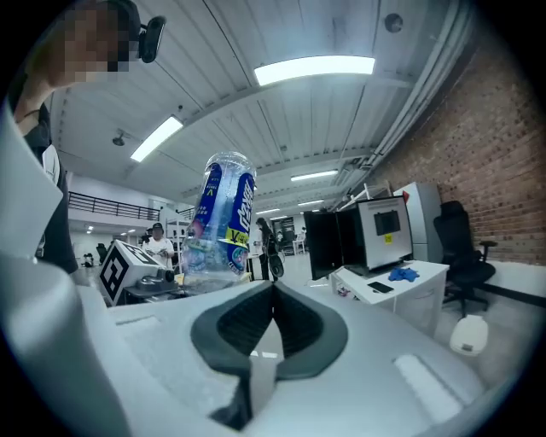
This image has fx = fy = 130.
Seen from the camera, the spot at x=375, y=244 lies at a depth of 0.66 meters.
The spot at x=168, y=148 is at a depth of 1.76 meters.
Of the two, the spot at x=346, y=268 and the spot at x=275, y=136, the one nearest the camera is the spot at x=346, y=268.
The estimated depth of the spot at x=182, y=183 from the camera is 3.05 meters.
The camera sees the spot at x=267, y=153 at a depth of 2.59 meters.
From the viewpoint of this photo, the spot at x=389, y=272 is 0.61 meters away.
